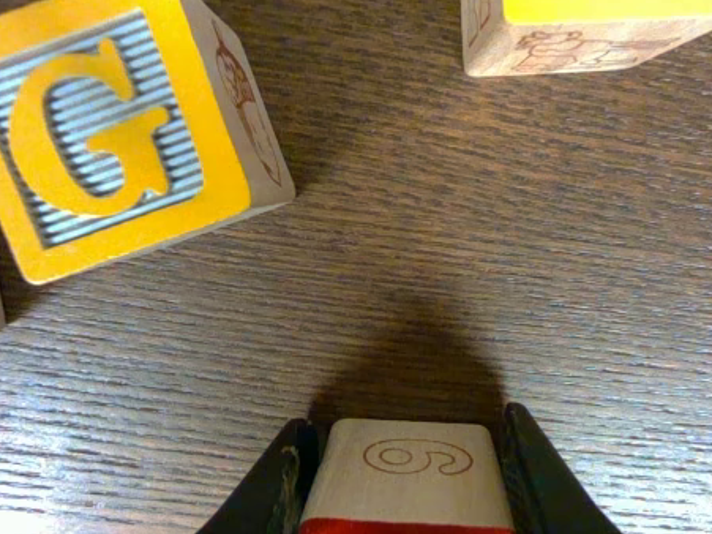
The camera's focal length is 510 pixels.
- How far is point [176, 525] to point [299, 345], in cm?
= 4.5
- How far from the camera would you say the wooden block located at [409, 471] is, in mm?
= 81
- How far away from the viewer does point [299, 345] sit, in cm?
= 9.8
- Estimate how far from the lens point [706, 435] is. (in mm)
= 96
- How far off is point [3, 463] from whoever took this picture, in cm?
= 10.5
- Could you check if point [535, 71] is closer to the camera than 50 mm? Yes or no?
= no
